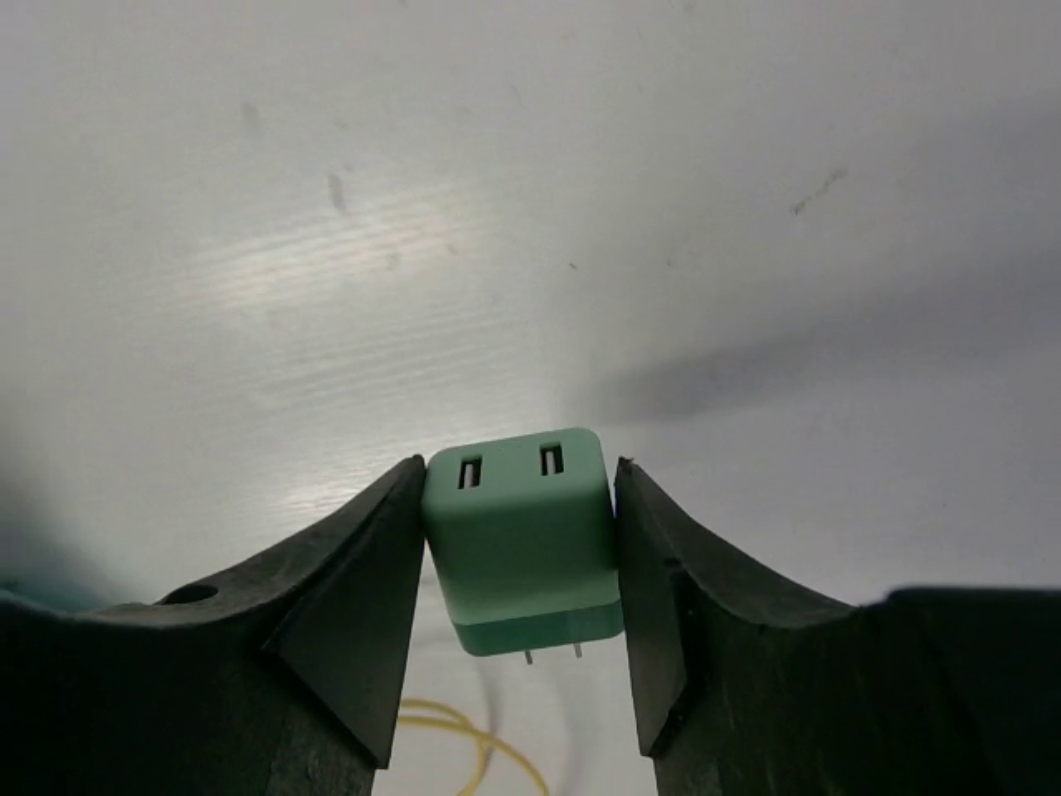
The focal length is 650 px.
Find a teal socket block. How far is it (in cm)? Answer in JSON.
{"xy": [518, 509], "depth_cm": 13.3}
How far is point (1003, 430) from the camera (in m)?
0.20
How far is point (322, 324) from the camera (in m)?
0.22
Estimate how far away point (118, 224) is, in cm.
22.4
